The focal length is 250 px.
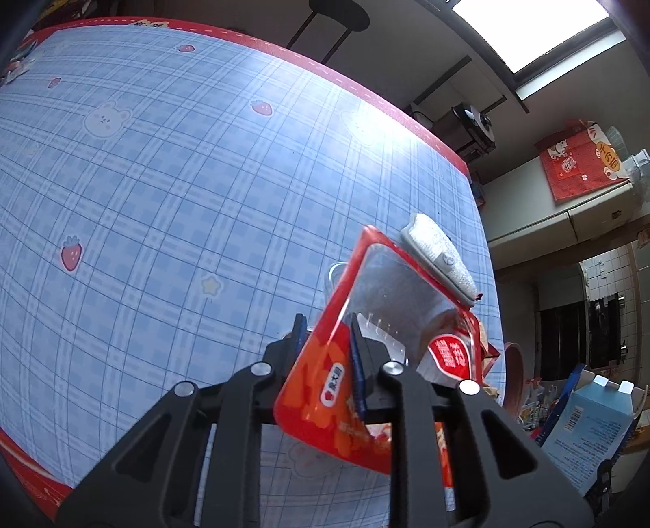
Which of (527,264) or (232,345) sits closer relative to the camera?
(232,345)

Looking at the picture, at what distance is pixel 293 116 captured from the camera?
0.873 ft

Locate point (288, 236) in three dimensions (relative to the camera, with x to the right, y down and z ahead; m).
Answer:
(-0.033, -0.023, 0.224)

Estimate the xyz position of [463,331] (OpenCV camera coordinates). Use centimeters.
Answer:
(11.1, 5.6, 17.3)

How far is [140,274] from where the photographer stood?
0.513 ft

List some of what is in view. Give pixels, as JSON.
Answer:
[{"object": "red wrapper", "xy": [365, 325]}]

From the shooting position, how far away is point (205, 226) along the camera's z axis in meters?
0.191

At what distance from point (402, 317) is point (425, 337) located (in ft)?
0.090

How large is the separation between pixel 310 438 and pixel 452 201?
40.9 cm

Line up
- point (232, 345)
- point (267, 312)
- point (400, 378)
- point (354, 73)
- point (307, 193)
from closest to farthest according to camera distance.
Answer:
1. point (400, 378)
2. point (232, 345)
3. point (267, 312)
4. point (307, 193)
5. point (354, 73)

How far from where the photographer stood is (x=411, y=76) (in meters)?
0.956

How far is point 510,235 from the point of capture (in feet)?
4.026

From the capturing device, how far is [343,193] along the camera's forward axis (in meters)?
0.267

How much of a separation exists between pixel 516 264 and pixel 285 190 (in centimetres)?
199.4

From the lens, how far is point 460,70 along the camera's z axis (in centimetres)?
83.7

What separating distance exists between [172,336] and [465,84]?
1.497 m

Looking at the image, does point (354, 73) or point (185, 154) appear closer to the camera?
point (185, 154)

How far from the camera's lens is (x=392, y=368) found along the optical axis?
0.269 ft
